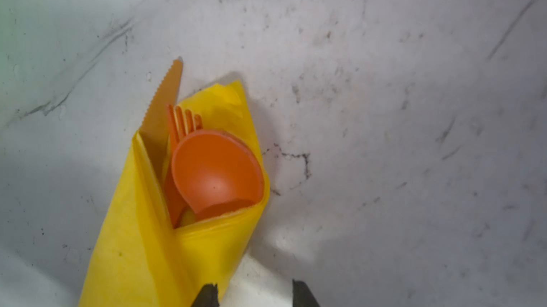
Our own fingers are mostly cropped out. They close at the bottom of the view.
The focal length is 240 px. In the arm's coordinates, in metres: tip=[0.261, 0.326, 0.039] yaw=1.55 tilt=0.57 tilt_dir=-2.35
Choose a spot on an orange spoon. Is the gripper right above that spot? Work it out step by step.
Orange spoon: pixel (216, 166)
Spot straight below the gripper: (266, 268)
Gap right in the picture: about -0.016 m
Gap up in the picture: about 0.047 m
Picture right, in the arm's axes = (cos(yaw), sin(yaw)) = (cos(1.55), sin(1.55)) = (0.021, 1.000)
Picture up, in the arm's axes = (-sin(yaw), cos(yaw)) = (-1.000, 0.021)
Move = gap right * picture right + gap up * picture up = -0.016 * (0.021, 1.000) + 0.047 * (-1.000, 0.021) = (-0.047, -0.015) m
New position = tip + move = (0.261, 0.326) + (-0.047, -0.015) = (0.214, 0.311) m
Distance to move = sqrt((-0.047)^2 + (-0.015)^2) = 0.049 m
Lined up (within 0.02 m)? 0.049 >= 0.02, so no
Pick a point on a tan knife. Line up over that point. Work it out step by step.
Tan knife: pixel (168, 87)
Spot straight below the gripper: (266, 268)
Gap right in the picture: about -0.050 m
Gap up in the picture: about 0.081 m
Picture right, in the arm's axes = (cos(yaw), sin(yaw)) = (cos(1.55), sin(1.55)) = (0.021, 1.000)
Picture up, in the arm's axes = (-sin(yaw), cos(yaw)) = (-1.000, 0.021)
Move = gap right * picture right + gap up * picture up = -0.050 * (0.021, 1.000) + 0.081 * (-1.000, 0.021) = (-0.082, -0.048) m
New position = tip + move = (0.261, 0.326) + (-0.082, -0.048) = (0.179, 0.278) m
Distance to move = sqrt((-0.082)^2 + (-0.048)^2) = 0.095 m
Lined up before moving (within 0.02 m)? 0.095 >= 0.02, so no
